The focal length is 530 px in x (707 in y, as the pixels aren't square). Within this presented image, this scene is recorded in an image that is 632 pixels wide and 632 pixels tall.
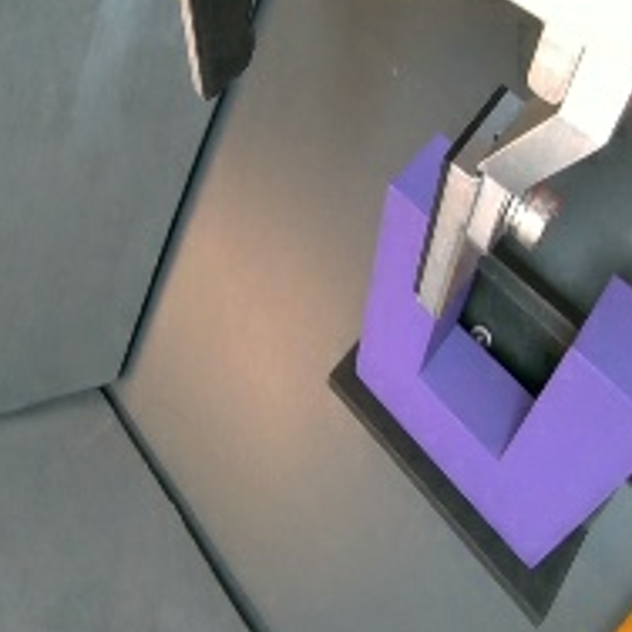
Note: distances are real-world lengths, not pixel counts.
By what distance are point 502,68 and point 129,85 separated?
0.711 ft

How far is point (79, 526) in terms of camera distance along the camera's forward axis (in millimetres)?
361

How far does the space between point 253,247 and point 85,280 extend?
0.410ft

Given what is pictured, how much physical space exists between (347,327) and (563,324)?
124mm

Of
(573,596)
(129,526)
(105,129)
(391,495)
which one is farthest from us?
(129,526)

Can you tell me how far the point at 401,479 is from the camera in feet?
0.950

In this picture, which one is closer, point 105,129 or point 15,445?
point 105,129

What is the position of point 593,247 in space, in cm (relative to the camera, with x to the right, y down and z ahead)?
(12.3, -2.3, 23.7)

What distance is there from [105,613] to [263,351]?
164 millimetres

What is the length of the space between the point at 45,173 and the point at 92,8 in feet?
0.281

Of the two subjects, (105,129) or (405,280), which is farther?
(105,129)

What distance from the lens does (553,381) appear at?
170 millimetres

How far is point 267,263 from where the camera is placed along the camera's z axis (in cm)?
32.4

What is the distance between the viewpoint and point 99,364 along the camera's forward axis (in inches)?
14.95

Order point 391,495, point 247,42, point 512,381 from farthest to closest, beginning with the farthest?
point 391,495 > point 512,381 > point 247,42

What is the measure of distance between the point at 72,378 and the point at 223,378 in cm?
12.3

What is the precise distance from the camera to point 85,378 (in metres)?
0.382

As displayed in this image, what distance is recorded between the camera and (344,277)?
0.299 metres

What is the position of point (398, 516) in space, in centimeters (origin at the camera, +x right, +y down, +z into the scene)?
(4.4, 8.1, 29.2)

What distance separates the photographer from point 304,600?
1.066ft

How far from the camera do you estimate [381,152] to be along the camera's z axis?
0.283 meters

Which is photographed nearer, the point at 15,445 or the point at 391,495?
the point at 391,495

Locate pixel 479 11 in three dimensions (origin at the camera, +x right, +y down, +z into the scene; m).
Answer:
(0.080, -0.112, 0.253)
